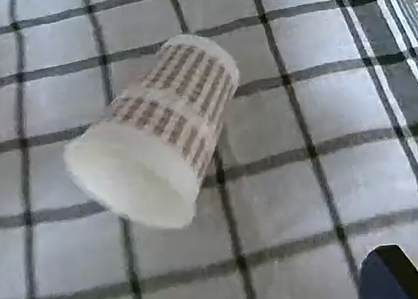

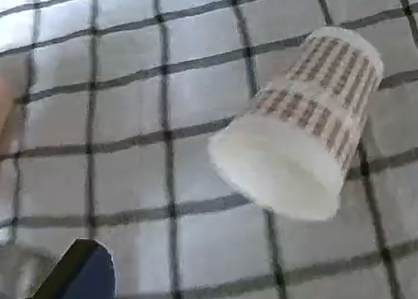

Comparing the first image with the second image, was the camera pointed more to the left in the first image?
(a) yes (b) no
(b) no

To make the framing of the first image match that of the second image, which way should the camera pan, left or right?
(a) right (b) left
(b) left

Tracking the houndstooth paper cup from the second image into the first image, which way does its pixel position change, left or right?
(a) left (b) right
(a) left

